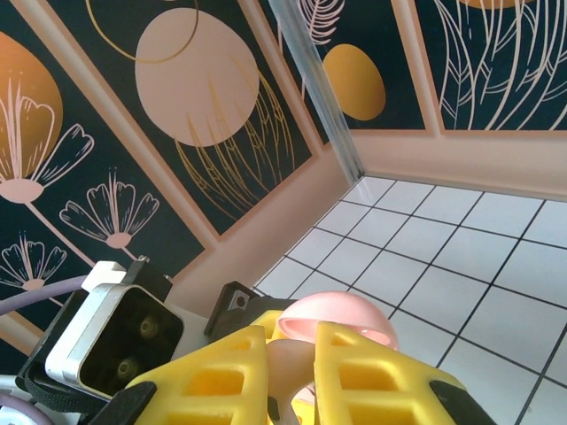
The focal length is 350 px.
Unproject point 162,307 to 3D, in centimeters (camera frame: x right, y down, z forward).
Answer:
(-5.5, 4.2, 15.9)

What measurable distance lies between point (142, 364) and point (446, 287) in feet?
1.677

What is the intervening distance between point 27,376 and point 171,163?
1.839 feet

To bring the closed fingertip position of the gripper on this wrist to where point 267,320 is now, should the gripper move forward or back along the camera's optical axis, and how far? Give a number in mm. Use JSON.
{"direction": "forward", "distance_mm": 74}

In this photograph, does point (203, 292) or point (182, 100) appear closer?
point (182, 100)

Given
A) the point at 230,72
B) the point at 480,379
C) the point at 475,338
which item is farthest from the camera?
the point at 230,72

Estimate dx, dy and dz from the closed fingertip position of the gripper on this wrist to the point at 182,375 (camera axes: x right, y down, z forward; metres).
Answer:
(-0.021, -0.004, -0.026)

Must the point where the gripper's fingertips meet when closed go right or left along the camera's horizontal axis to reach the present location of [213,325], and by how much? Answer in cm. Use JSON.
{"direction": "left", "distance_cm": 4.1}

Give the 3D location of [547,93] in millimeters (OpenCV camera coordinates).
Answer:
(391, -182, 513)

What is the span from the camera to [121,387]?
139 millimetres

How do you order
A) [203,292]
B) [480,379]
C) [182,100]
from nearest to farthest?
[480,379] → [182,100] → [203,292]

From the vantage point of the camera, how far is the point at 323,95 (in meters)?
0.838

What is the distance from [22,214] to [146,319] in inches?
21.42

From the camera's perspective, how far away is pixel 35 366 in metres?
0.159

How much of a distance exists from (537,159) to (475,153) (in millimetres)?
104

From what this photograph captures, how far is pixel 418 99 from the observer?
67.9cm

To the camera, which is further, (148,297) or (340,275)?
(340,275)

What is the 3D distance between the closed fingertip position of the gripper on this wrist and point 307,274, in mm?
630

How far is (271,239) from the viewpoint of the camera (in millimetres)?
851

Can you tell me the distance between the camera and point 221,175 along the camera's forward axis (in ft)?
2.452

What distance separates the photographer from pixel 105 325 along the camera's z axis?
134 mm

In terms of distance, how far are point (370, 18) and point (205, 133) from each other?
1.249 feet

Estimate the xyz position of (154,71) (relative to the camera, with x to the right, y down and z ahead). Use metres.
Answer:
(-0.234, -0.263, 0.631)

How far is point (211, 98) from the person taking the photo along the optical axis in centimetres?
70.3

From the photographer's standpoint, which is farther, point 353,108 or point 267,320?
point 353,108

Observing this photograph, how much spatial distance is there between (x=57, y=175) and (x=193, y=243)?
0.910 feet

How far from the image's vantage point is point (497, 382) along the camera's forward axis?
41.6 cm
